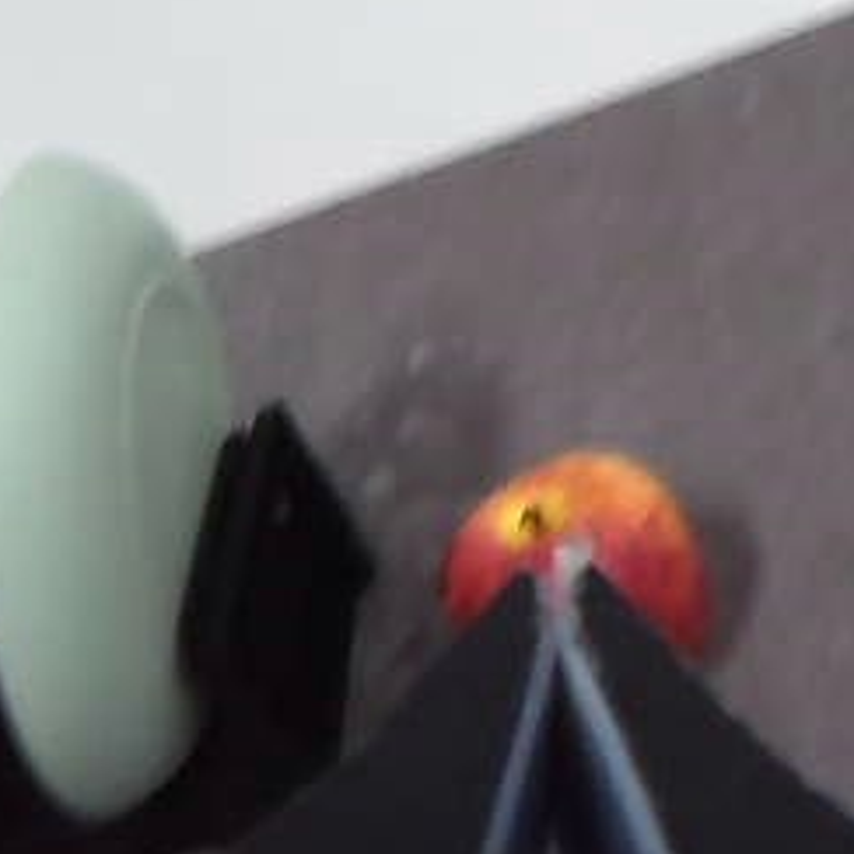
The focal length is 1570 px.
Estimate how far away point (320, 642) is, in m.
0.510
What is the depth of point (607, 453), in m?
0.572
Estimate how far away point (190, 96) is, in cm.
81.4
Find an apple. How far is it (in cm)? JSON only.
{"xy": [593, 502], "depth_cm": 44.8}
